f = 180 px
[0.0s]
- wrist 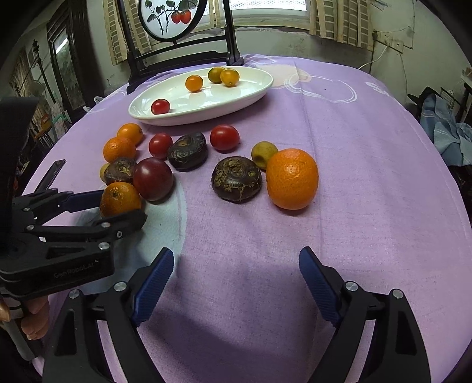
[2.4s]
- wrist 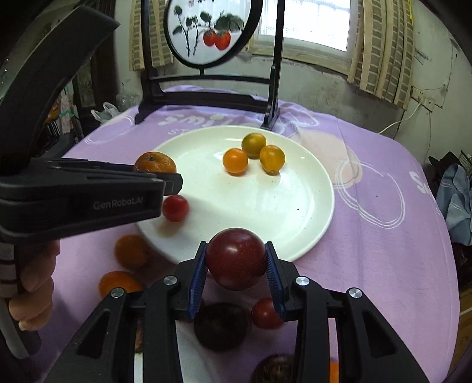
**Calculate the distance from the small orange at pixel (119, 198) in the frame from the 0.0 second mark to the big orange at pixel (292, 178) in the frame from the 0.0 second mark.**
The distance separating the small orange at pixel (119, 198) in the frame from the 0.0 second mark and the big orange at pixel (292, 178) in the frame from the 0.0 second mark is roughly 5.5 in.

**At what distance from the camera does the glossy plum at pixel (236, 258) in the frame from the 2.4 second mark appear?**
In camera coordinates, the glossy plum at pixel (236, 258) in the frame from the 2.4 second mark has a depth of 3.8 in.

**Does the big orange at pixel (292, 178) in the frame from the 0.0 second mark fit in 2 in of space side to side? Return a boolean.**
true

